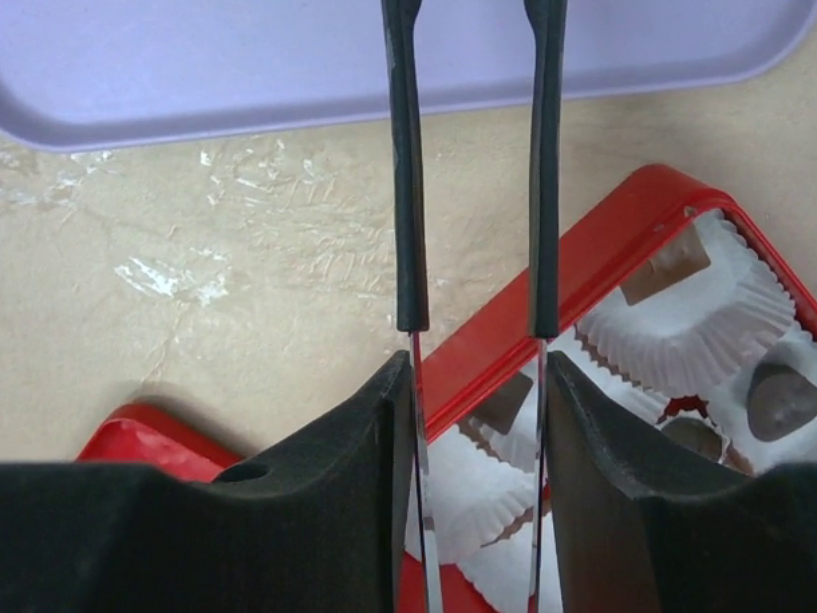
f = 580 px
Input: Determine the axial distance between the fingertips and the chocolate located at 785,398. A rough figure will do. Use a full sentence.
Output: Counting only the direction the gripper points, the chocolate located at 785,398 is ahead of the jaw tips by 4 cm.
Input: Tell me which way, left or right, the TCP should go for the chocolate located at 785,398. Use a full sentence.
Output: In this image, the chocolate located at 785,398 sits on the gripper's right.
Input: Left or right of the claw is the lavender plastic tray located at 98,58? Use a full sentence.
Output: With the gripper as reference, the lavender plastic tray sits to the left.
Input: What's the remaining forward stroke to the lavender plastic tray? A rough figure will do. Use a full sentence.
Output: Only counting the approach direction, the lavender plastic tray is forward of the fingertip plane by 12 cm.
